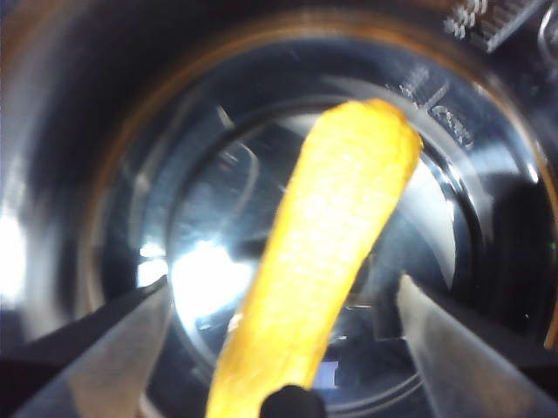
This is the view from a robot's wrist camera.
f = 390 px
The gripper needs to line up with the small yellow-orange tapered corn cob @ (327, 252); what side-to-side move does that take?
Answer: The horizontal offset in the image from the tool tip to the small yellow-orange tapered corn cob @ (327, 252) is 1.3 centimetres to the right.
